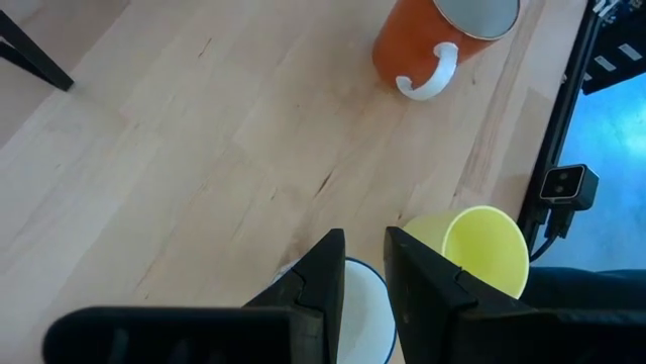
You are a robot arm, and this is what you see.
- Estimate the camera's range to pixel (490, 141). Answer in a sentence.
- In camera coordinates, pixel (490, 141) has a depth of 0.398 metres.
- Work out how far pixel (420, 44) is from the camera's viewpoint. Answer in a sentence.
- Measured from the camera, pixel (420, 44) is 0.283 metres away.
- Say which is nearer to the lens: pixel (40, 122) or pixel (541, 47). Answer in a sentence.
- Comparing pixel (40, 122) and pixel (541, 47), the smaller distance from the camera belongs to pixel (40, 122).
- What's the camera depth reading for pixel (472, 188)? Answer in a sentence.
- Measured from the camera, pixel (472, 188) is 0.380 metres away.
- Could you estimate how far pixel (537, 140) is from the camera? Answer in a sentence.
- Pixel (537, 140) lies at roughly 0.422 metres from the camera.
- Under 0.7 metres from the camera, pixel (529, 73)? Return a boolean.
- true
